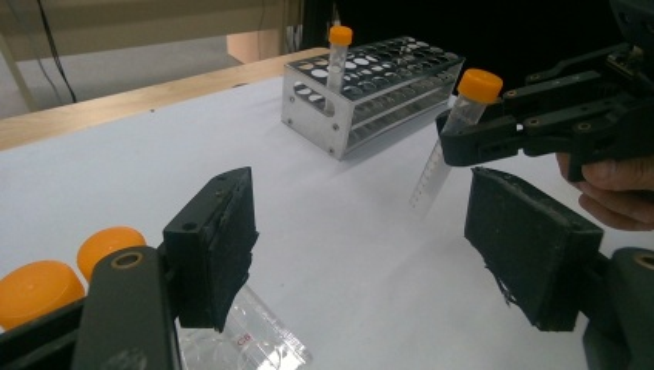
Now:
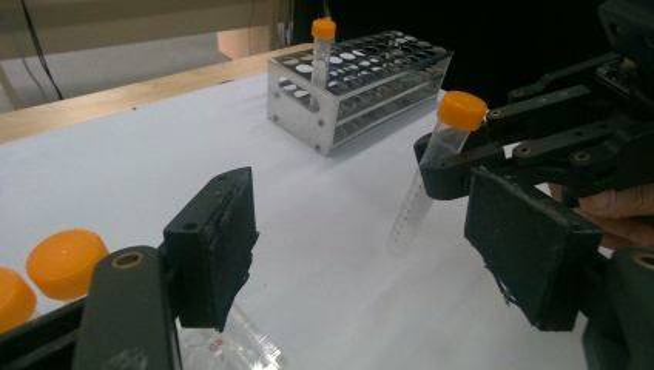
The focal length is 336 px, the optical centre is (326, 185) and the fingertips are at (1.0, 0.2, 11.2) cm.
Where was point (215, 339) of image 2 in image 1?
[243, 335]
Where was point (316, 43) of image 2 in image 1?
[332, 49]
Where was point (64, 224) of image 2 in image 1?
[83, 224]
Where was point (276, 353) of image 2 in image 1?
[301, 348]
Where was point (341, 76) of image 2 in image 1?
[356, 81]
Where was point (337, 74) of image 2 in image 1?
[350, 79]
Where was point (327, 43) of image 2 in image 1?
[343, 49]
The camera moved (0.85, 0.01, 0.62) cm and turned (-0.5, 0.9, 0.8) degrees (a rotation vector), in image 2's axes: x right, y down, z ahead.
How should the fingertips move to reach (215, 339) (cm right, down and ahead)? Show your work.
Same point in image 1: (243, 335)
Lens distortion: small
With the camera's turn undone = (243, 335) rotated by (0.5, -0.9, -0.8) degrees = (240, 333)
Parallax in x = 240 - 215 = 25 px
Pixels from centre = 240 - 326 = -86 px
Depth = (focal length × move right - pixels from centre × move ahead) / parallax = (336 × 0.85 - (-86) × 0.62) / 25 = (285.6 - (-53.32)) / 25 = 338.92 / 25 = 13.6 cm
Right of the camera = (x - centre x) × depth / focal length = (215 - 326) × 13.6 / 336 = -4.5 cm
Down from the camera = (y - centre y) × depth / focal length = (339 - 185) × 13.6 / 336 = 6.2 cm
Offset = (right, down, depth) - fingertips = (-4.5, 6.2, 13.6) - (1.0, 0.2, 11.2) = (-5.5, 6.0, 2.4) cm
If I closed now, would that point be between the fingertips? no
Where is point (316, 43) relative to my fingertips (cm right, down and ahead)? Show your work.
Same point in image 1: (332, 49)
Lens distortion: small, but there's too little parallax to triangulate reliably
Depth ≈ 31.5 cm
Right of the camera = (x - centre x) × depth / focal length = (316 - 326) × 31.5 / 336 = -0.9 cm
Down from the camera = (y - centre y) × depth / focal length = (43 - 185) × 31.5 / 336 = -13.3 cm
Offset = (right, down, depth) - fingertips = (-0.9, -13.3, 31.5) - (1.0, 0.2, 11.2) = (-1.9, -13.5, 20.3) cm
If I closed now, would that point be between the fingertips? no
